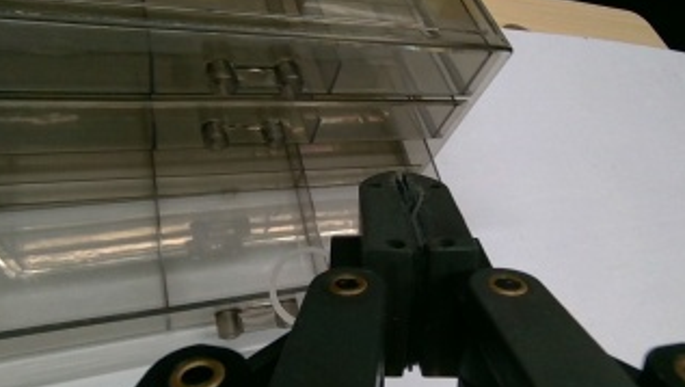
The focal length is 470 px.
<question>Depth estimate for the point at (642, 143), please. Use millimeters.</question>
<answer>393mm.</answer>
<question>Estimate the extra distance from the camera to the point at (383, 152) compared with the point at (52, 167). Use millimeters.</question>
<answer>65mm.</answer>
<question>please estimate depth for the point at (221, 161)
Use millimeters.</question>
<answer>254mm.</answer>
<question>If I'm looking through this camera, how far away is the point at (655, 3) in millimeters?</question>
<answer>1026mm.</answer>
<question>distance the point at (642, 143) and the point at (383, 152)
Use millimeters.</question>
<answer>258mm.</answer>
